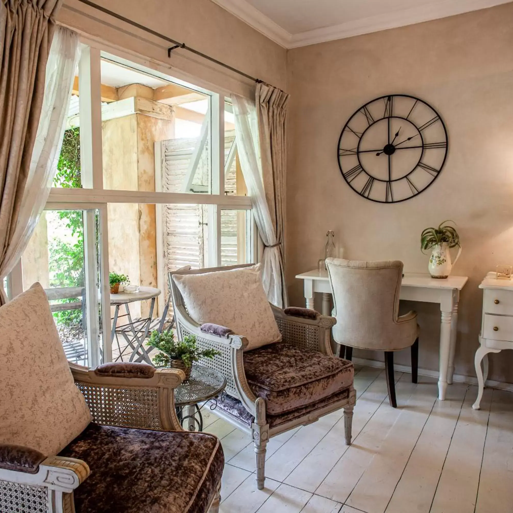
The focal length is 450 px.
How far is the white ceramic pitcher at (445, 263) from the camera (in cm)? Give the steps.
Opposite edges: (444, 242), (444, 278)
Physical size ≈ 25.1 cm
Size in the image = 278 − 242 = 36 px
Depth = focal length × physical size ÷ size in the image = 450 × 25.1 ÷ 36 = 313.8 cm
